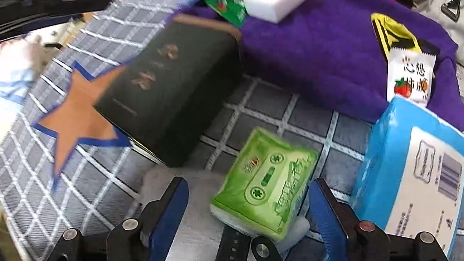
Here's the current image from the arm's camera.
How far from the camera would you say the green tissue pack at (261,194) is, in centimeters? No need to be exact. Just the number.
13

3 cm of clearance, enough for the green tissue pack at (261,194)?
No

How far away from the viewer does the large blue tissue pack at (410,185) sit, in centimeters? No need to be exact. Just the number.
11

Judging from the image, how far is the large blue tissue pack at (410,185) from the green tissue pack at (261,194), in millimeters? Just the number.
97

